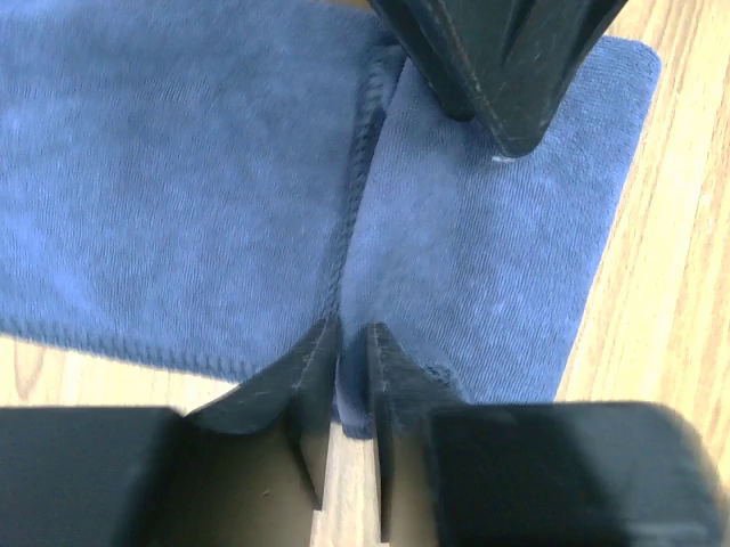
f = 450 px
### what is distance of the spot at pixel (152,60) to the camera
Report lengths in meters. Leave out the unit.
0.160

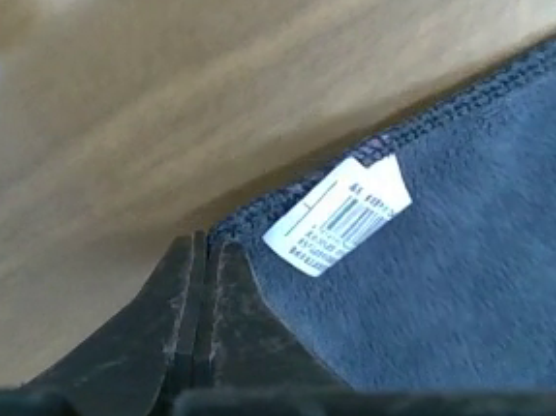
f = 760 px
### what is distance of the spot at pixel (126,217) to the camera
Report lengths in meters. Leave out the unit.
0.160

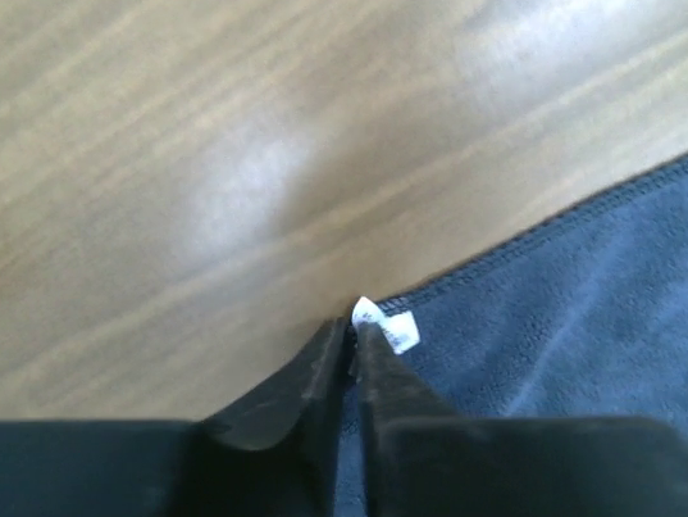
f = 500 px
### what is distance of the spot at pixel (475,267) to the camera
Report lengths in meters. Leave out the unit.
0.146

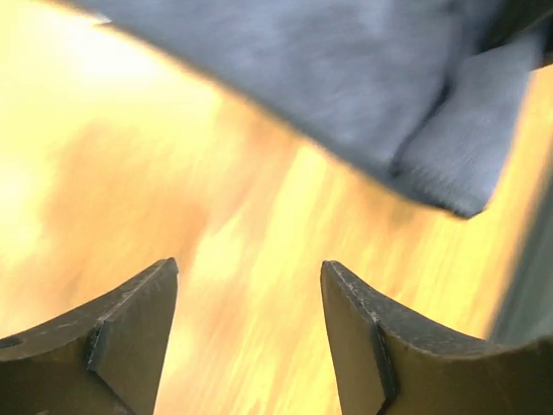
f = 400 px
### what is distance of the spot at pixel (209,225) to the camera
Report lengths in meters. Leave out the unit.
0.217

